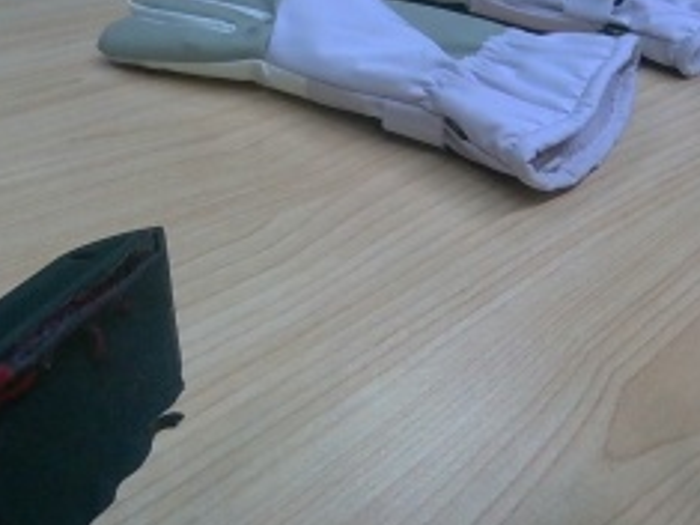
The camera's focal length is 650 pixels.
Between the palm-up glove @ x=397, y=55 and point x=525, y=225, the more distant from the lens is the palm-up glove @ x=397, y=55.
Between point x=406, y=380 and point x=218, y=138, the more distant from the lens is point x=218, y=138.
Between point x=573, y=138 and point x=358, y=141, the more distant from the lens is point x=358, y=141.
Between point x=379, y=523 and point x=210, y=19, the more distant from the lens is point x=210, y=19.
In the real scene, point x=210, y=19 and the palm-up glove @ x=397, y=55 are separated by 0.10 metres, point to point.
